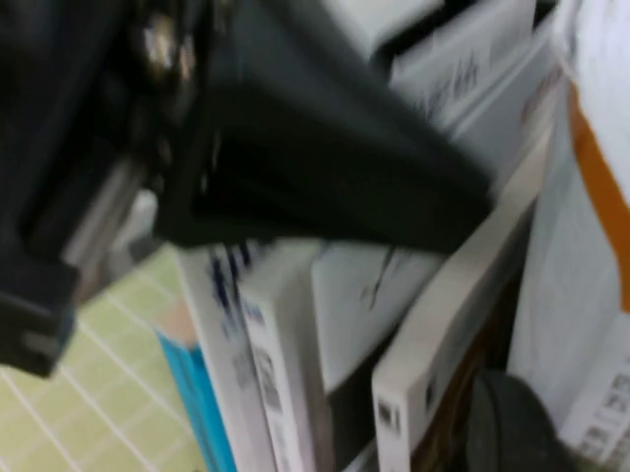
> Judging from the image, how far is the spot at pixel (92, 421) from the spot at pixel (152, 442) (cm)? No need to be exact.
about 6cm
> Quick one: depth of the spot at pixel (152, 442) (cm)? No need to be exact.
about 48cm
> Find the depth of the spot at pixel (63, 375). Measure in cm. No need to be exact.
about 55cm
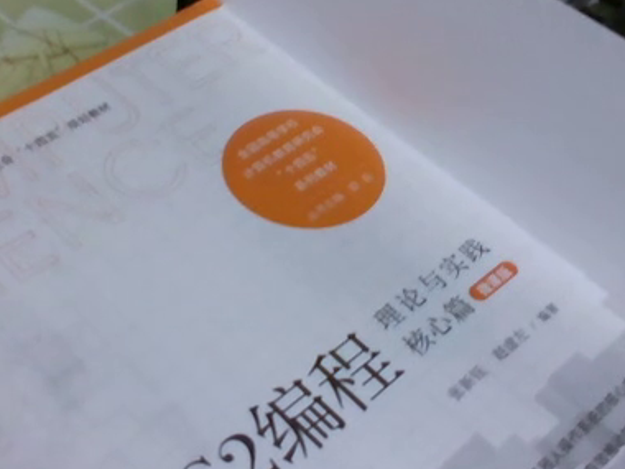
> Judging from the image, how far is the spot at pixel (444, 417) from the spot at pixel (530, 135) (cm)? No need to be exact.
about 8cm
> Quick one: depth of the spot at pixel (444, 417) (cm)? No need to be exact.
about 25cm
> Find the depth of the spot at pixel (125, 160). Measure in cm. No need to be exact.
about 29cm
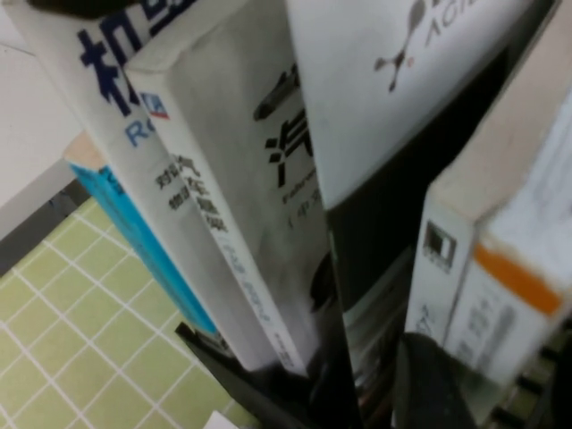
> Judging from the image, how far is the spot at pixel (57, 257) from the spot at pixel (411, 343) (cm)? No need to be exact.
about 48cm
> Quick one: depth of the spot at pixel (29, 138) (cm)? No need to be exact.
about 70cm
> Find the depth of the spot at pixel (411, 343). Measure in cm. No need to be exact.
about 11cm
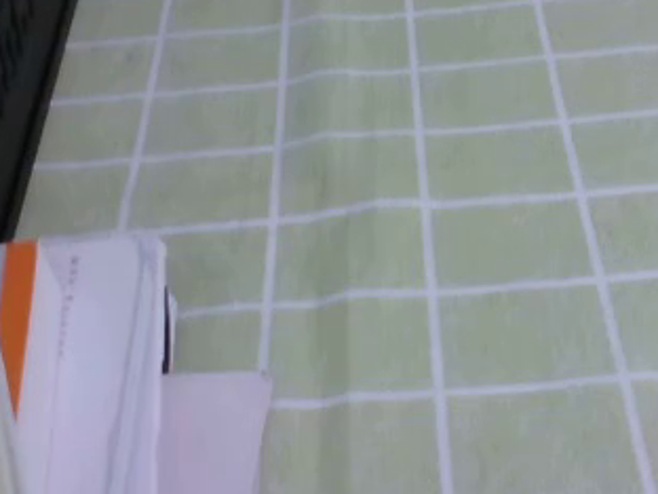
> Judging from the image, how far is the spot at pixel (578, 87) from the spot at pixel (216, 241) (cm)? No need to be exact.
about 14cm
> Quick one: depth of the spot at pixel (418, 93) (cm)? No need to be exact.
about 44cm
> Find the depth of the spot at pixel (216, 241). Measure in cm. No need to be exact.
about 39cm
